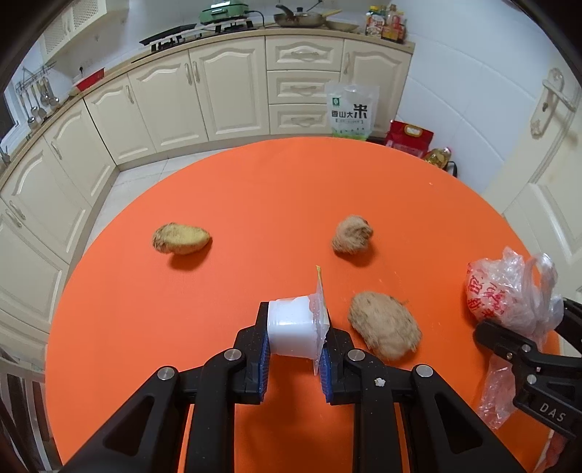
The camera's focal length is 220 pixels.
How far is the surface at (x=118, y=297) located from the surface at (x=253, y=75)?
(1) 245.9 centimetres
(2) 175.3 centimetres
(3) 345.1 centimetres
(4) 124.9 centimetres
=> 4
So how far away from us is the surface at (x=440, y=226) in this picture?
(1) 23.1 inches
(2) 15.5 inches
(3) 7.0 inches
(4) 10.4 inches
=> 3
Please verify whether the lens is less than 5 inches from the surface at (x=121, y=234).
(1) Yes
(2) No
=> 2
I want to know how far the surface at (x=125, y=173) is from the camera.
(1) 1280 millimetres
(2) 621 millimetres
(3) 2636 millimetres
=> 1
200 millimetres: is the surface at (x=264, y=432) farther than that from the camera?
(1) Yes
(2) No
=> 2
